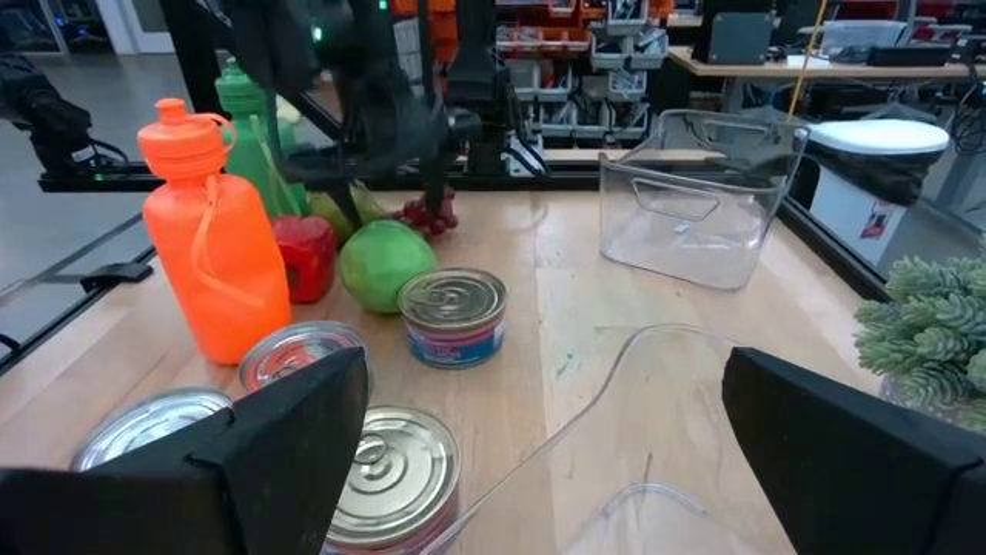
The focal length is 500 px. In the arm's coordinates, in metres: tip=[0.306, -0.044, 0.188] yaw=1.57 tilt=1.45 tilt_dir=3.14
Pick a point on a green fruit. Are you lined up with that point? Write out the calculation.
Green fruit: at (385, 256)
Going straight down, the gripper lands: below the picture
Offset right in the picture: about -0.100 m
Offset up in the picture: about 0.286 m
Picture right, in the arm's axes = (cos(yaw), sin(yaw)) = (cos(1.57), sin(1.57)) = (0.001, 1.000)
Picture up, in the arm's axes = (-sin(yaw), cos(yaw)) = (-1.000, 0.001)
Move = offset right * picture right + offset up * picture up = -0.100 * (0.001, 1.000) + 0.286 * (-1.000, 0.001) = (-0.286, -0.100) m
New position = tip + move = (0.306, -0.044) + (-0.286, -0.100) = (0.020, -0.144) m
Distance to move = sqrt((-0.286)^2 + (-0.100)^2) = 0.303 m
Lined up (within 0.02 m)? 0.303 >= 0.02, so no
